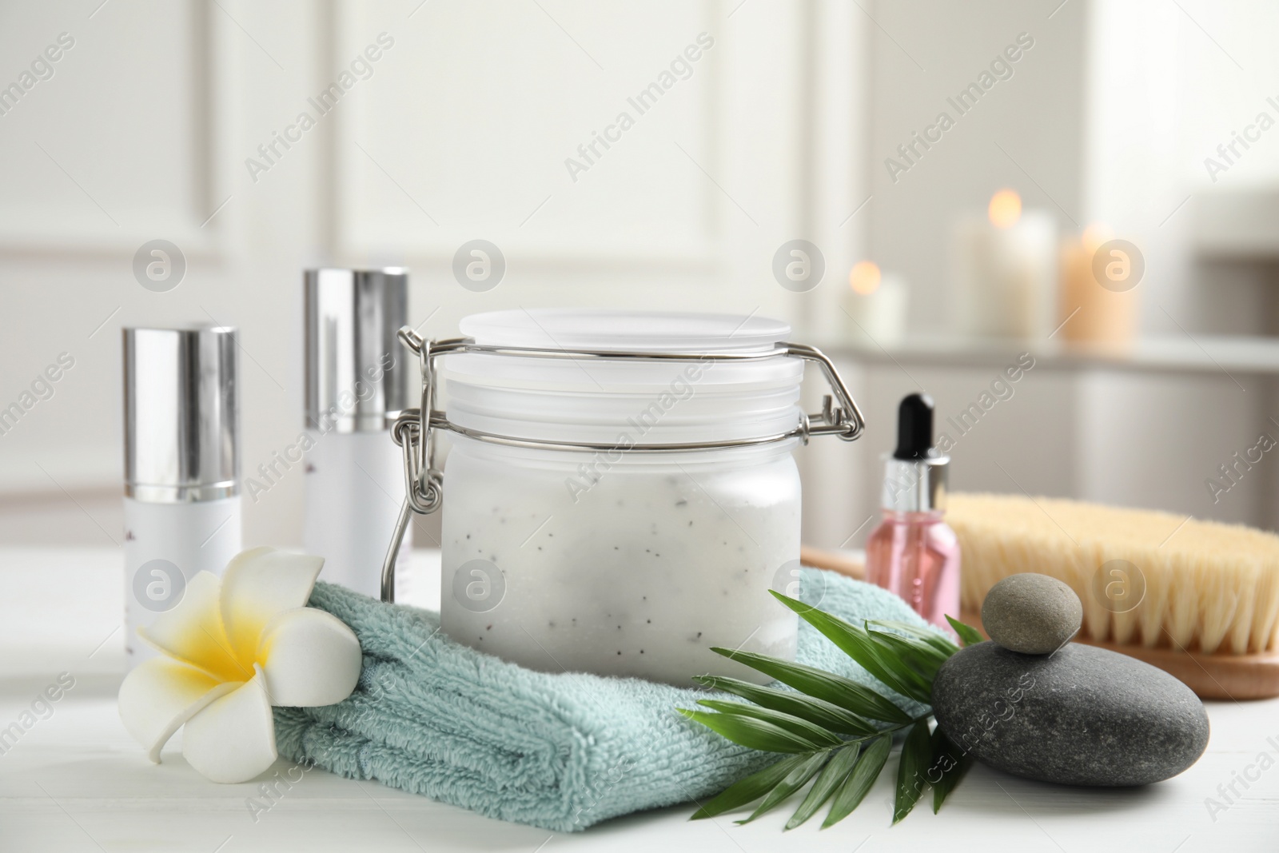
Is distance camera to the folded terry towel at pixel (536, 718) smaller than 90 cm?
Yes.
